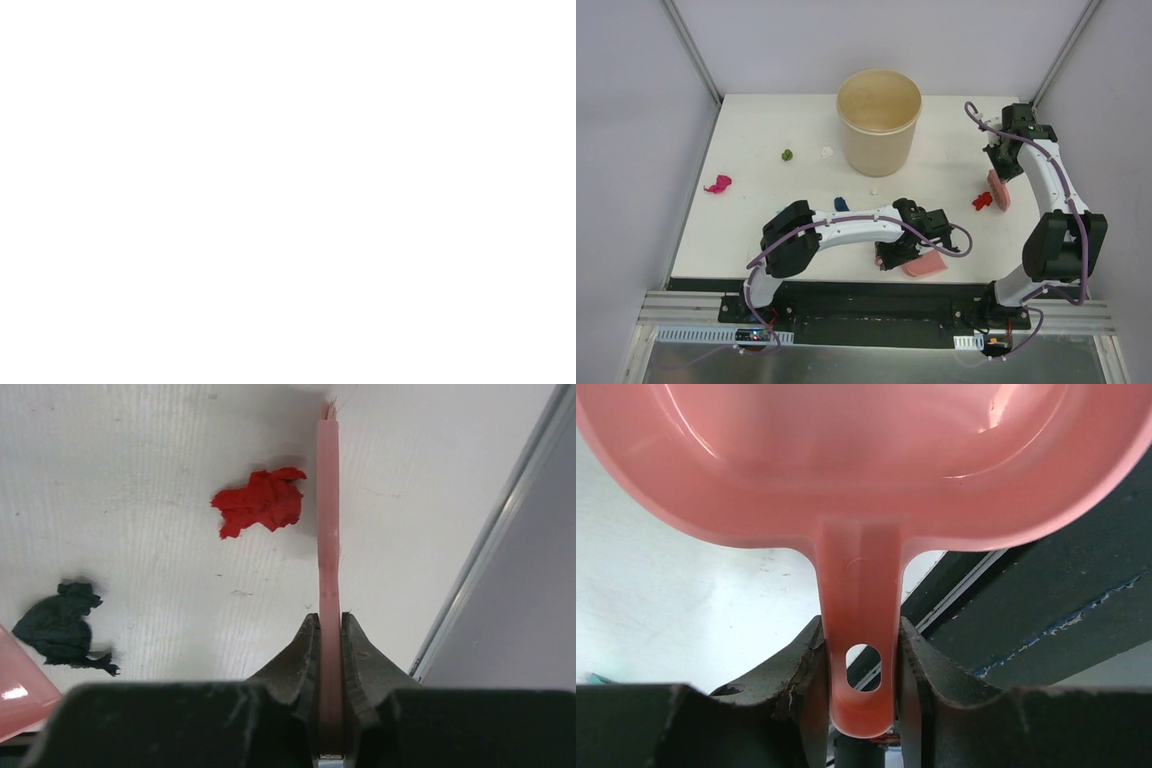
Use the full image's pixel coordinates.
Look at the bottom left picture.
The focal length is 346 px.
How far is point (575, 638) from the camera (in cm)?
29.3
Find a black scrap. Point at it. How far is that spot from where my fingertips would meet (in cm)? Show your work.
Where the fingertips would meet: at (329, 617), depth: about 14.9 cm
Black scrap: at (62, 623), depth: about 25.4 cm
Forward = object depth - fingertip depth = 25.4 - 14.9 = 10.5 cm
Right of the fingertips: about -19.9 cm
Down from the fingertips: about 1.8 cm
Total distance = sqrt(forward^2 + right^2 + down^2) = sqrt(10.5^2 + (-19.9)^2 + 1.8^2) = 22.6 cm
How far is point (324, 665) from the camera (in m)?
0.10
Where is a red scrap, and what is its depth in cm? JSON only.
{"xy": [263, 501], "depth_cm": 23.5}
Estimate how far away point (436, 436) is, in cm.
26.4
